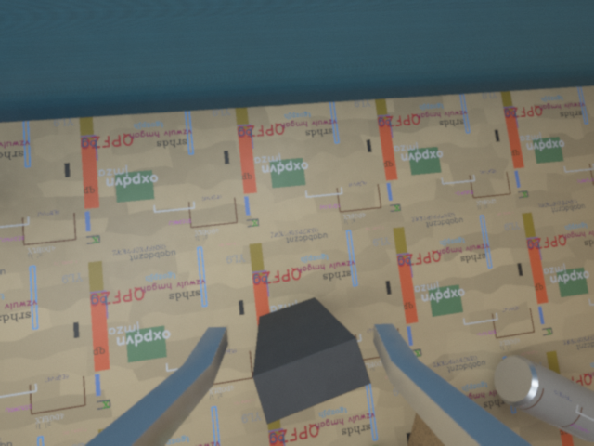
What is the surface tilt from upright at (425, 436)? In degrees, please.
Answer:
0°
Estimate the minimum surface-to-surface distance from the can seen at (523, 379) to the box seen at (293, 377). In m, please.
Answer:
0.260 meters
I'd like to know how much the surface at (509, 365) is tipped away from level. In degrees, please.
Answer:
90°
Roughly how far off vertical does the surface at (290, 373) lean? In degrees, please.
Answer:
90°
